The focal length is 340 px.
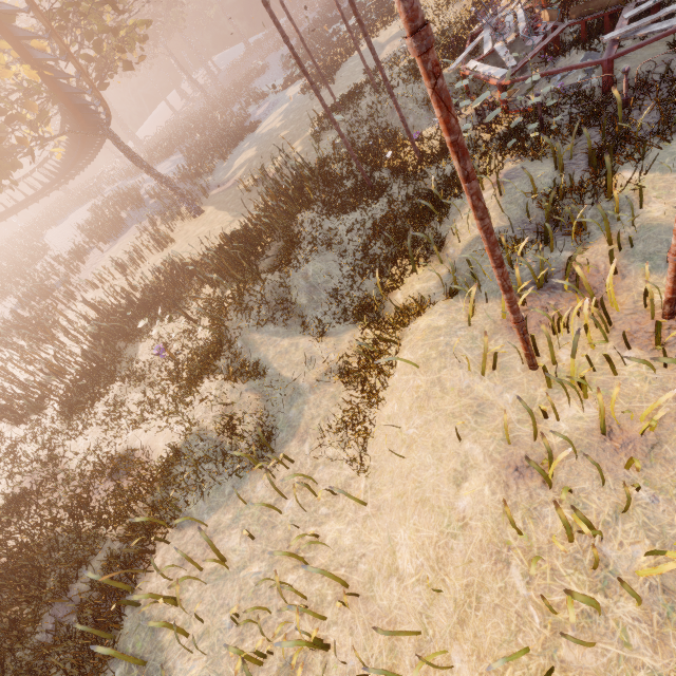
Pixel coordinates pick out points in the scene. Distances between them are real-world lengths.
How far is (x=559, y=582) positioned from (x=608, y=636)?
593 millimetres

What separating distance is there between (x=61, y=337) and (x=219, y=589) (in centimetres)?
1740

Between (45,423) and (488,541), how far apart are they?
15.7m

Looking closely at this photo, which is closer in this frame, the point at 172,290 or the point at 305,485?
the point at 305,485

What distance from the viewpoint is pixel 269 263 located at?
13797mm

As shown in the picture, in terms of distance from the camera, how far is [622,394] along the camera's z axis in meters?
5.08

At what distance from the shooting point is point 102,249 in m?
25.1

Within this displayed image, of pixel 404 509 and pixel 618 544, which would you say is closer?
pixel 618 544

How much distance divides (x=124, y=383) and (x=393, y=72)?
20.0m

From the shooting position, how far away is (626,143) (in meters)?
8.18

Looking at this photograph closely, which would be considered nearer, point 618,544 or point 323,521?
point 618,544

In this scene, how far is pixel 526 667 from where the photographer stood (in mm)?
4082

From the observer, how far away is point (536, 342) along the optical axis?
6.14 meters

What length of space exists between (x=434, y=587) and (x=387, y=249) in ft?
31.1

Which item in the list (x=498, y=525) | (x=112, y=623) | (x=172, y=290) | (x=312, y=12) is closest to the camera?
(x=498, y=525)

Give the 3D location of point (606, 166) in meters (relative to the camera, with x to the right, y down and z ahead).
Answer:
(5.69, -3.63, 7.15)

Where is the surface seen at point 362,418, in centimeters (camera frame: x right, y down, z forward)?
(58, 190, 796)

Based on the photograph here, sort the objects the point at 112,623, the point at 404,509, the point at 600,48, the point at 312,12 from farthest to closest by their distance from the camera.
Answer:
1. the point at 312,12
2. the point at 600,48
3. the point at 112,623
4. the point at 404,509

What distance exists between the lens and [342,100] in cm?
1894

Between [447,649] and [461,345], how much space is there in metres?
4.97

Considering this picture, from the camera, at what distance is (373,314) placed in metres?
10.3

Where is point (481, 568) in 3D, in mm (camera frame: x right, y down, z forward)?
(2038, 3286, 4812)

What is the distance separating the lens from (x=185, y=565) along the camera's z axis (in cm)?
716
